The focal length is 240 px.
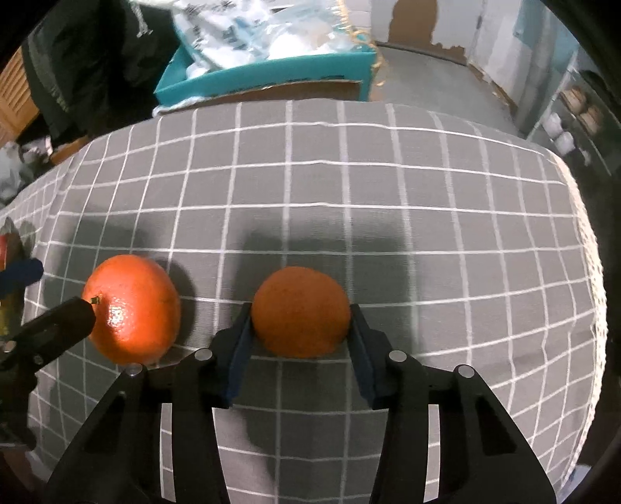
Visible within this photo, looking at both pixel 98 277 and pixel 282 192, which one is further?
pixel 282 192

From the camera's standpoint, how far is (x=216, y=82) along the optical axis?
0.272 m

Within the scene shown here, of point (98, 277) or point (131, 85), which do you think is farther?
point (131, 85)

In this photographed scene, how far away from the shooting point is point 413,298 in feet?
0.436

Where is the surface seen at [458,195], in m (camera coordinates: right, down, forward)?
(0.118, -0.041, 0.147)

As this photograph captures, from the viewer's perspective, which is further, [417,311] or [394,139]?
[394,139]

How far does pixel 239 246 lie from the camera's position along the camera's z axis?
0.151 meters

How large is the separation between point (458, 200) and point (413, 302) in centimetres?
8.5

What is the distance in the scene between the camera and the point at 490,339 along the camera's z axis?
11.5 cm

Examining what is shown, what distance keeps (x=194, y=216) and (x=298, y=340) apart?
0.117 meters

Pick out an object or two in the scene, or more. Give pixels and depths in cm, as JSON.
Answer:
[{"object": "small orange", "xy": [301, 316], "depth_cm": 9.2}]

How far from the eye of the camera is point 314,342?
92mm

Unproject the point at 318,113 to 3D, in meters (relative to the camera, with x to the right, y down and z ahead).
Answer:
(0.013, -0.104, 0.160)

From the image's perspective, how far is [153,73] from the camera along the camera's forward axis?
1.147 feet

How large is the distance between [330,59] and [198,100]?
0.205 metres

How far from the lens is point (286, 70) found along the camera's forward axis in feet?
0.896

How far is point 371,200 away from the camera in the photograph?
0.500 feet

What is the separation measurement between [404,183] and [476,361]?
0.133 metres
